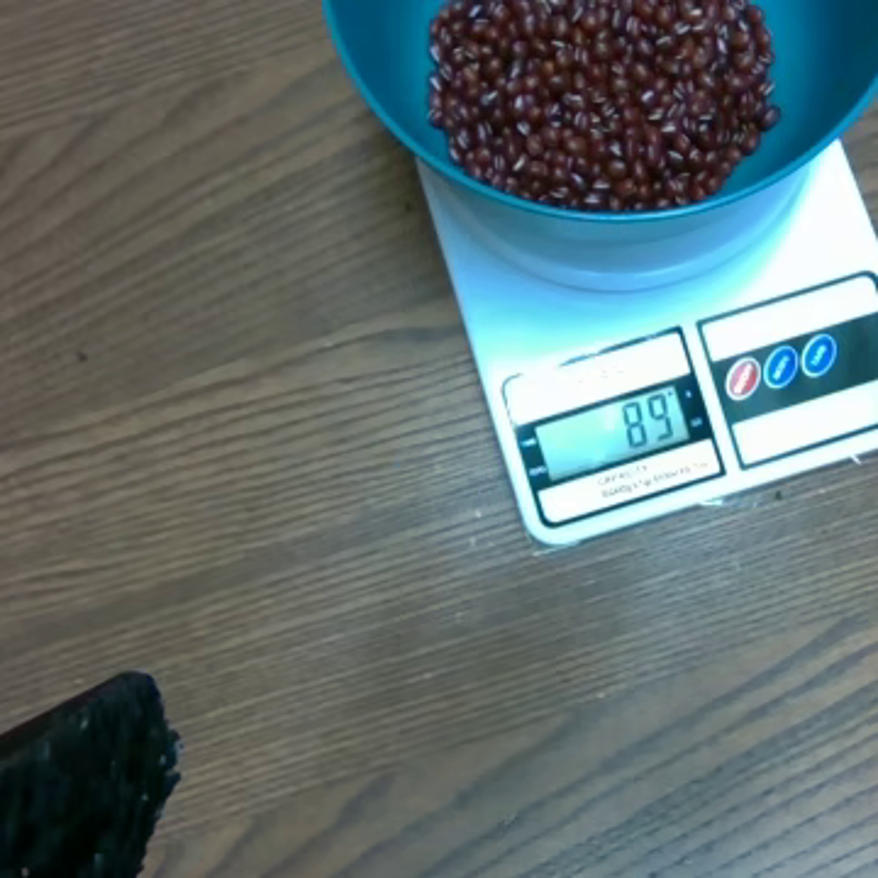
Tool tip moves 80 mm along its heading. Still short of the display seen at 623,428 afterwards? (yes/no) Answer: Yes
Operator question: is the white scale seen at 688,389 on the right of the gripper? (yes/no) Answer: Yes
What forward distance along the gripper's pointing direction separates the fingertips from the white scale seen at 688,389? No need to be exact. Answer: 0.19 m along the approach axis.
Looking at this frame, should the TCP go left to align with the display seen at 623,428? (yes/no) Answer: No
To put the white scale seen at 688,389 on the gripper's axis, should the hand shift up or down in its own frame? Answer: The gripper should go down.
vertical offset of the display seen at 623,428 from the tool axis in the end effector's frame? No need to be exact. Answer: You'd move 0.05 m down.
